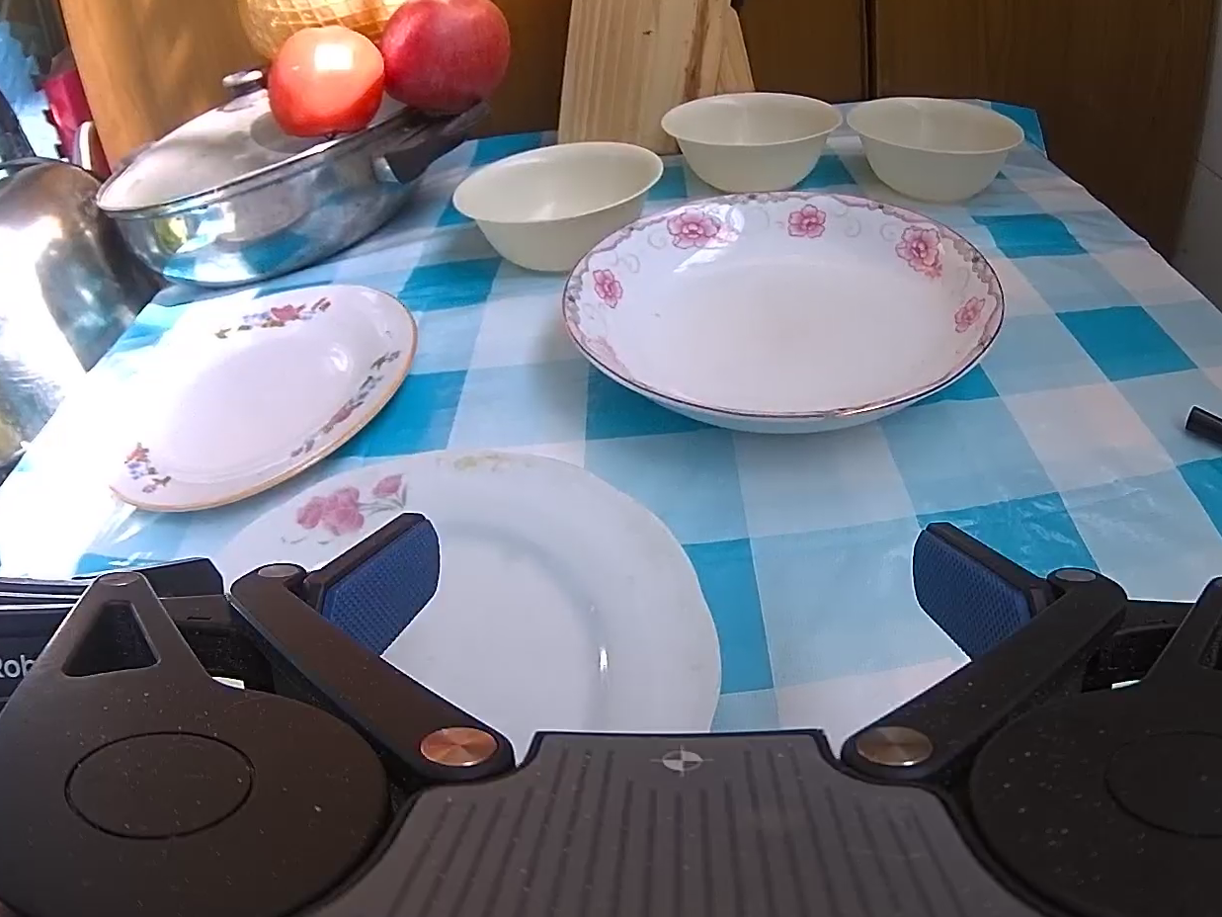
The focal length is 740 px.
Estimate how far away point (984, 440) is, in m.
0.26
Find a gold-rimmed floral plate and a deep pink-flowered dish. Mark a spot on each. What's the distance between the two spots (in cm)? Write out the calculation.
Gold-rimmed floral plate: pixel (262, 397), depth ≈ 30.6 cm
Deep pink-flowered dish: pixel (780, 308), depth ≈ 33.0 cm
Difference in the image plane ≈ 24.4 cm
Depth difference = 33.0 − 30.6 = 2.4 cm
Distance = √(difference in the image plane² + depth difference²) = √(24.4² + 2.4²) = 24.5 cm
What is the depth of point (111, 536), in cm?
24.0
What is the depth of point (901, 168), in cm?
41.4
